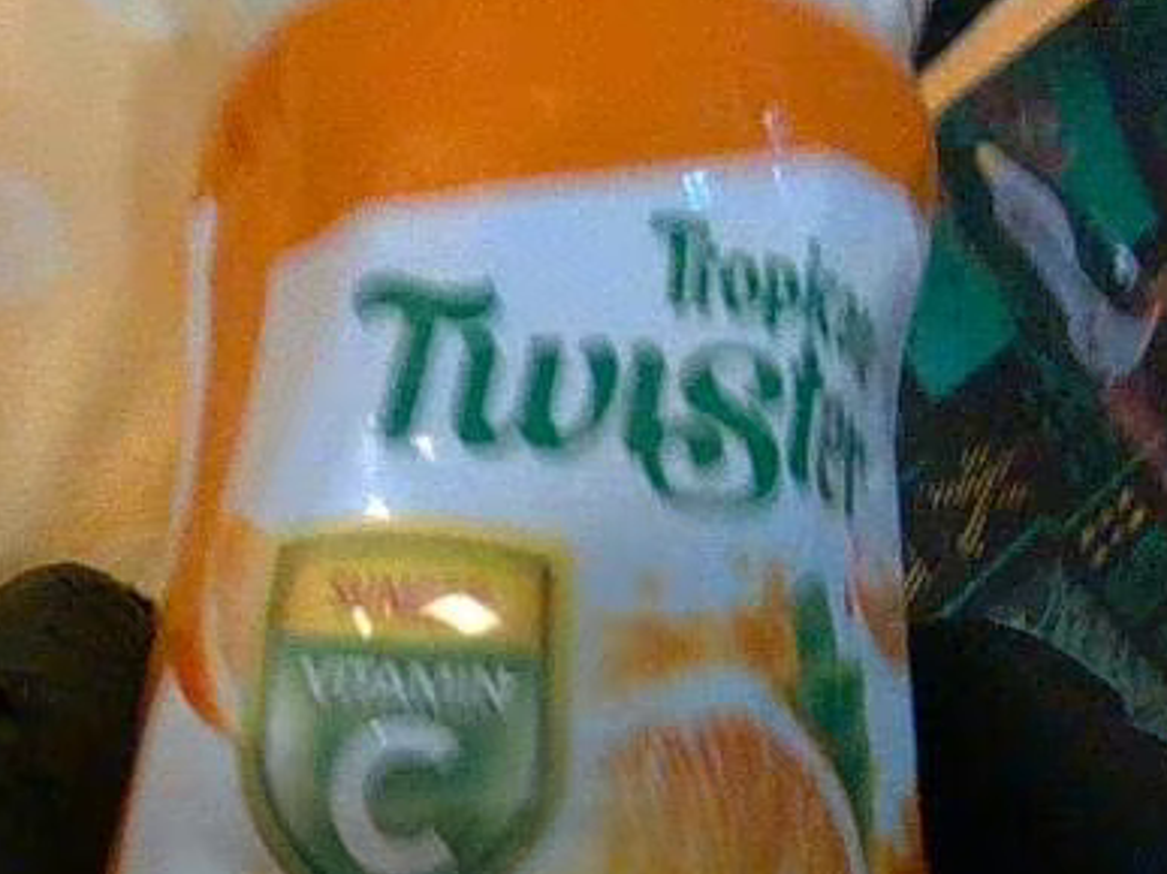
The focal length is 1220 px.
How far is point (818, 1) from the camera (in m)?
0.07
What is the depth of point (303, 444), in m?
0.07
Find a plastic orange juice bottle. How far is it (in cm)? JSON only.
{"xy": [562, 682], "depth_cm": 6.3}
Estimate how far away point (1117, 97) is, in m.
0.13
